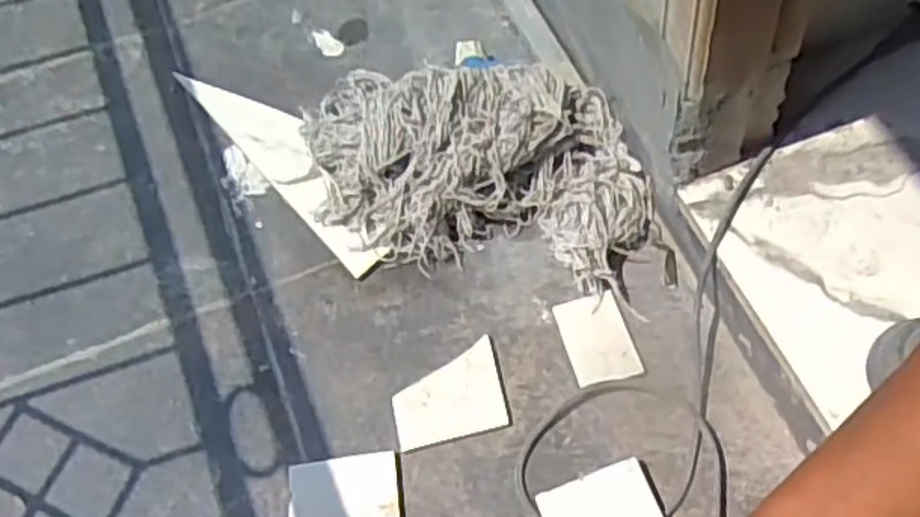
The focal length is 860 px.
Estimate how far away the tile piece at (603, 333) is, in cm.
78.4
